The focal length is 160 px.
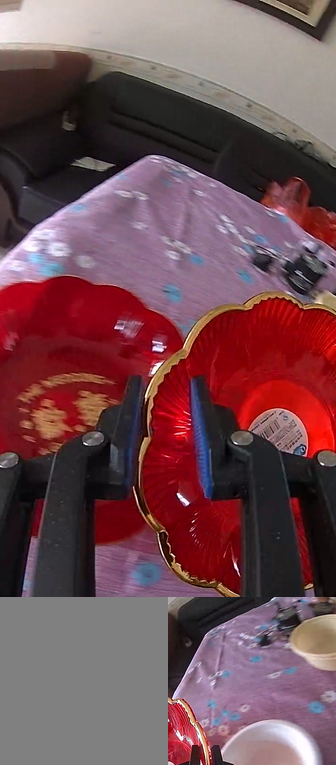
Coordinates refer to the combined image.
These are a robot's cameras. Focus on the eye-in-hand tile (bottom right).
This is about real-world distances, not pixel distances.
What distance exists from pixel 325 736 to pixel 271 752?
8.0 cm

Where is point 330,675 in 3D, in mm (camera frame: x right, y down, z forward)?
(140, -14, 259)

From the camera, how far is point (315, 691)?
254 millimetres

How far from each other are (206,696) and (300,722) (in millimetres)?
239

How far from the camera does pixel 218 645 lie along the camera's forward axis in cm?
54.9

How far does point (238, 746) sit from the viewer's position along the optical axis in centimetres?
20.7

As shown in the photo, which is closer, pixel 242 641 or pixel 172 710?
pixel 172 710

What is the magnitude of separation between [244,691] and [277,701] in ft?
0.262

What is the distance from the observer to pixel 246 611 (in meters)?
1.330

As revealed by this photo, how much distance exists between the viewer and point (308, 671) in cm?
28.8

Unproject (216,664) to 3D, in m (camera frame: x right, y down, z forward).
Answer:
(-0.101, -0.051, 0.464)

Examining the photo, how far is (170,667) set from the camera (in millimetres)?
1344

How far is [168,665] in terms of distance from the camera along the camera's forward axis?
4.532 ft

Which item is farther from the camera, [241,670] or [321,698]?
[241,670]

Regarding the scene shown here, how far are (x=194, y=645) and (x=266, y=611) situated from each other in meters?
1.116

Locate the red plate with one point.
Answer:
(173, 754)

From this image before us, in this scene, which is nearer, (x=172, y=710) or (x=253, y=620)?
(x=172, y=710)

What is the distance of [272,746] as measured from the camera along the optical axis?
21.0 centimetres
